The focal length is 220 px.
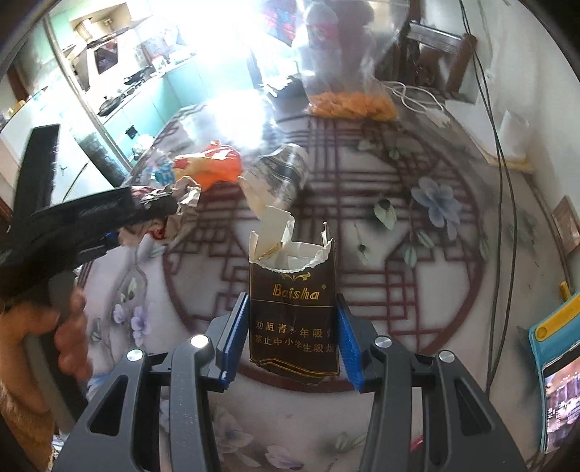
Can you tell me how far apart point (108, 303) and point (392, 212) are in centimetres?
41.0

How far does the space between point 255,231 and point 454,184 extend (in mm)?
278

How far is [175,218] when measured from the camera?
0.185 metres

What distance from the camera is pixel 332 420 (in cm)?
14.5

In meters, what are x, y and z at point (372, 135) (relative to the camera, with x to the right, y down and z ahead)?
(0.134, -0.176, 0.315)

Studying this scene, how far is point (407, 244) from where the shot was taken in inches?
8.43

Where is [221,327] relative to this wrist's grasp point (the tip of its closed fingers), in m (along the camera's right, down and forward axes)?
(-0.030, -0.001, -0.043)

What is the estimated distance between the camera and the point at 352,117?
33.6 cm

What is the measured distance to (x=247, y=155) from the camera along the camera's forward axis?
1.109ft

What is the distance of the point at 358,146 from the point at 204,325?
317 millimetres

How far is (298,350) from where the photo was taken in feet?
0.327

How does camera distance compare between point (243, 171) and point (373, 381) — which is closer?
point (373, 381)

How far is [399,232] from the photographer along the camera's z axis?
8.76 inches

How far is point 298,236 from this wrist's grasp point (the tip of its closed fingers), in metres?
0.122

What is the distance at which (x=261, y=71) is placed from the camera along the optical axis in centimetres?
84.6

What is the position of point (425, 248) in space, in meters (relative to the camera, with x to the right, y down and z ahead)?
(0.144, 0.004, 0.207)

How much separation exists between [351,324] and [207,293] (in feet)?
0.597

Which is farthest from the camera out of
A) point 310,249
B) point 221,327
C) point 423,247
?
point 423,247

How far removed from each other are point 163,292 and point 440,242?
32.8cm

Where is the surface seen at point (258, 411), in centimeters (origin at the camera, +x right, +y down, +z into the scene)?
(-2.9, 15.0, 15.8)

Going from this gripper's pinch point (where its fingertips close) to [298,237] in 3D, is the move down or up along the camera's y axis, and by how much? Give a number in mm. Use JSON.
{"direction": "up", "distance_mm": 43}

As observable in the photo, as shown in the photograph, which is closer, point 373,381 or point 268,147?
point 373,381

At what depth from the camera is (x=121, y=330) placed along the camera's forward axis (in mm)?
218

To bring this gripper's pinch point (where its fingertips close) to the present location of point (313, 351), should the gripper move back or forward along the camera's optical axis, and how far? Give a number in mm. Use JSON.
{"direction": "back", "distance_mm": 31}

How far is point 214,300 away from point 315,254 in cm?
15.3

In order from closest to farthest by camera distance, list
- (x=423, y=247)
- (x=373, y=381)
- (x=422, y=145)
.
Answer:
1. (x=373, y=381)
2. (x=423, y=247)
3. (x=422, y=145)

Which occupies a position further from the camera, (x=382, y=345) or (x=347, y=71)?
(x=347, y=71)
